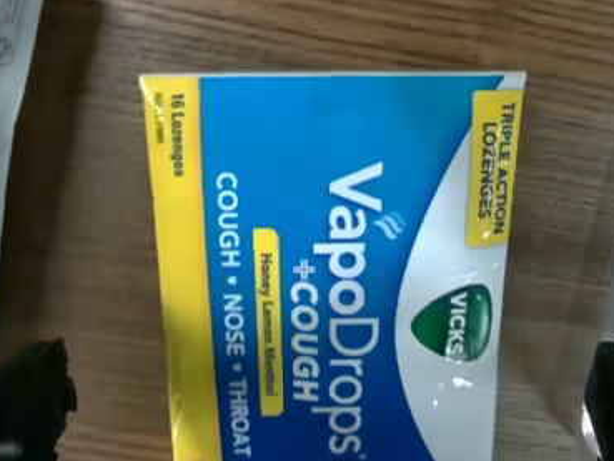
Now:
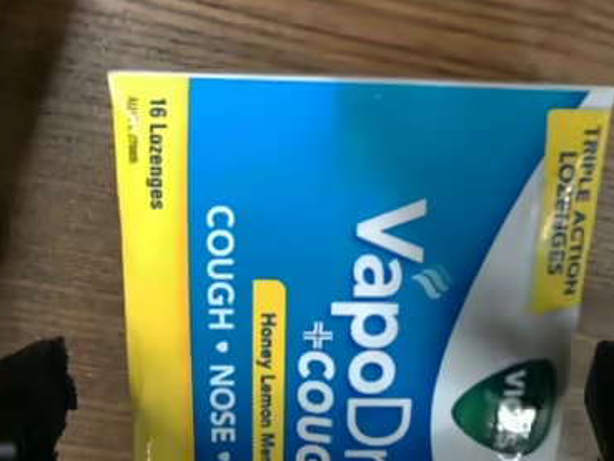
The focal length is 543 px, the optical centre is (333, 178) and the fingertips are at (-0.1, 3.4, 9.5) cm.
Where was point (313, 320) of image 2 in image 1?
[300, 258]
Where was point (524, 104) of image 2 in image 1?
[454, 87]
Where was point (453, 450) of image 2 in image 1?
[414, 358]
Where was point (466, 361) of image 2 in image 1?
[419, 287]
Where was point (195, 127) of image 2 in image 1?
[206, 114]
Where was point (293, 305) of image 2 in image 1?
[284, 247]
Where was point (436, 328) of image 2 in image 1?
[395, 262]
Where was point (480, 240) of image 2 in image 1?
[424, 192]
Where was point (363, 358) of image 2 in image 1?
[340, 286]
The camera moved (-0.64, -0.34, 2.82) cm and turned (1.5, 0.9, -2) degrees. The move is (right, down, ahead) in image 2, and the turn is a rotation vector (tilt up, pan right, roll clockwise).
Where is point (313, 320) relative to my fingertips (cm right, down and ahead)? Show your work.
Match in image 1: (300, 258)
Lens distortion: small
Corrected for the turn = (300, 258) rotated by (-1.5, -0.9, 2) degrees = (288, 271)
Disparity in y = 271 - 320 = -49 px
Pixels from centre = 271 - 178 = 93 px
Depth = (focal length * move down - pixels from centre * move ahead) / disparity = (543 * (-0.34) - 93 * 2.82) / (-49) = (-184.62 - 262.26) / (-49) = -446.88 / (-49) = 9.1 cm
Right of the camera = (x - centre x) * depth / focal length = (313 - 333) * 9.1 / 543 = -0.3 cm
Down from the camera = (y - centre y) * depth / focal length = (320 - 178) * 9.1 / 543 = 2.4 cm
From the fingertips = (right, down, depth) - fingertips = (-0.3, 2.4, 9.1) - (-0.1, 3.4, 9.5) = (-0.2, -1.0, -0.4) cm
If I closed now, would that point be between the fingertips? maybe
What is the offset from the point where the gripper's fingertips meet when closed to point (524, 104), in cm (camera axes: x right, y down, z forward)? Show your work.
Match in image 1: (454, 87)
Lens distortion: small
Corrected for the turn = (454, 87) rotated by (-1.5, -0.9, 2) degrees = (447, 106)
Disparity in x = 447 - 524 = -77 px
Pixels from centre = 447 - 333 = 114 px
Depth = (focal length * move right - pixels from centre * move ahead) / disparity = (543 * (-0.64) - 114 * 2.82) / (-77) = (-347.52 - 321.48) / (-77) = -669 / (-77) = 8.7 cm
Right of the camera = (x - centre x) * depth / focal length = (524 - 333) * 8.7 / 543 = 3.1 cm
Down from the camera = (y - centre y) * depth / focal length = (104 - 178) * 8.7 / 543 = -1.2 cm
From the fingertips = (right, down, depth) - fingertips = (3.1, -1.2, 8.7) - (-0.1, 3.4, 9.5) = (3.2, -4.6, -0.8) cm
If I closed now, would that point be between the fingertips? no
